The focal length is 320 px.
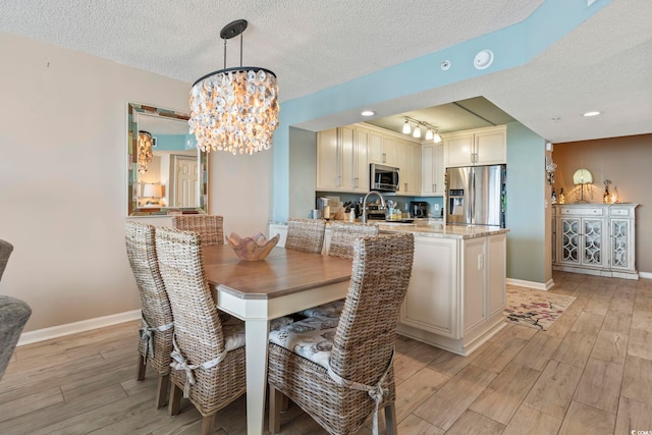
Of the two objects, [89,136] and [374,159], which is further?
[374,159]

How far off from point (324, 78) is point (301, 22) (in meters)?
0.97

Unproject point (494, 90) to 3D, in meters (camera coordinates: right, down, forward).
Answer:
(1.37, -1.04, 2.60)

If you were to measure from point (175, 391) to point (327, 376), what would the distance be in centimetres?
90

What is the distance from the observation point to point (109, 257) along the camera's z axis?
293cm

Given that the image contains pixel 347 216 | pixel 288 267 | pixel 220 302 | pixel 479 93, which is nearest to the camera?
pixel 220 302

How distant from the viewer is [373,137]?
17.1ft

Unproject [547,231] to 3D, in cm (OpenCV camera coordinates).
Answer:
(309, 20, 446)

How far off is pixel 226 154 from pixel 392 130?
306 centimetres

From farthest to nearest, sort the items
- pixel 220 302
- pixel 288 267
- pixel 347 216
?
pixel 347 216
pixel 288 267
pixel 220 302

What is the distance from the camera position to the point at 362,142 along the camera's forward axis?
16.3 feet

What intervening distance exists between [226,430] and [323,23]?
2556 millimetres

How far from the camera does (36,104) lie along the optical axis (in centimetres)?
254

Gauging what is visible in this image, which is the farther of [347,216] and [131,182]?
[347,216]

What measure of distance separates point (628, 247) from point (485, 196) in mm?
2309

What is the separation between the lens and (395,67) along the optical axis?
9.36 feet

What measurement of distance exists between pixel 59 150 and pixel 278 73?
6.54 feet

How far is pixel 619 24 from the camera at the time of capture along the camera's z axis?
168 centimetres

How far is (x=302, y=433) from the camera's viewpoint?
157cm

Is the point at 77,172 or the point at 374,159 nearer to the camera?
the point at 77,172

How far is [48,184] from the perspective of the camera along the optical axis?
8.54 feet

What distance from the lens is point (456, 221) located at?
17.1 feet

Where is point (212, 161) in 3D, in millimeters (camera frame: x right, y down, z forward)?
(-1261, -622, 3551)
